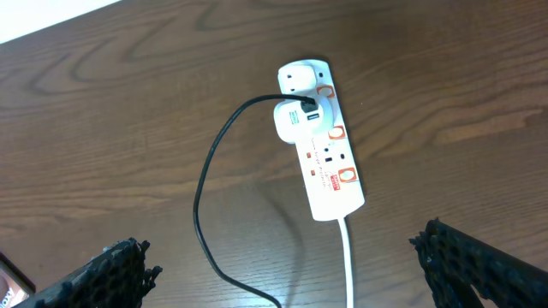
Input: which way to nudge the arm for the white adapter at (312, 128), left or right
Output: right
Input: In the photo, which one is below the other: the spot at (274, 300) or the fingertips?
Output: the spot at (274, 300)
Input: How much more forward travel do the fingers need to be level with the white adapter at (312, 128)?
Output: 23.4 cm
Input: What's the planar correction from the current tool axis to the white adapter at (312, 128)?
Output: right: 4.6 cm, then down: 3.8 cm
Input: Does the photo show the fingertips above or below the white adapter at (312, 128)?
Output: below
